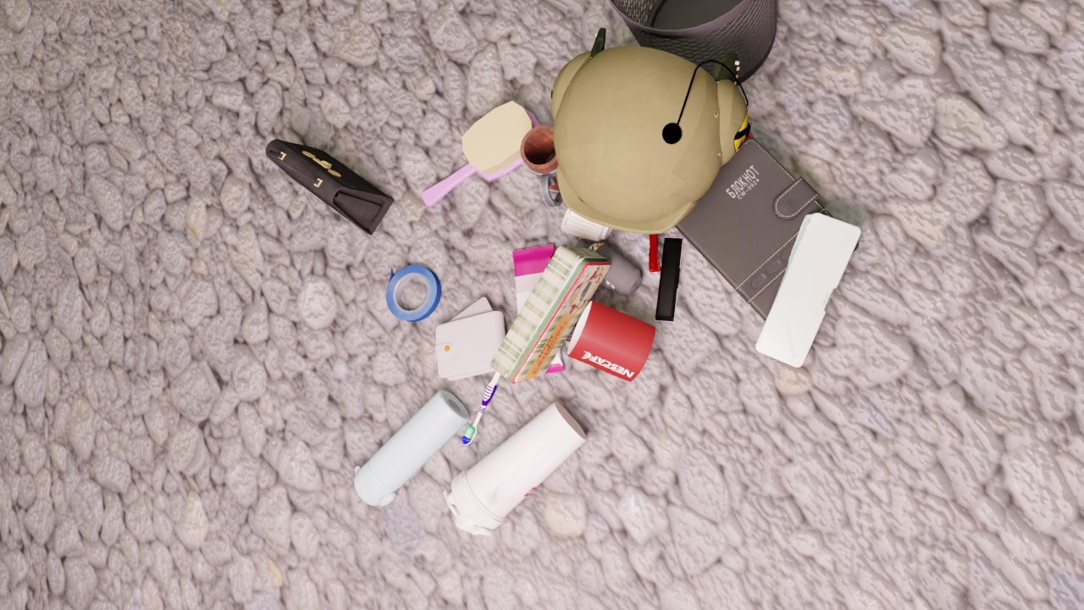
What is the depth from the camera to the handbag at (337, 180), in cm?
125.6
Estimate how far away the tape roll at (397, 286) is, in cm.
126.3
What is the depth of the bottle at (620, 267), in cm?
113.9
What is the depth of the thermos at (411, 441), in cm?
119.8
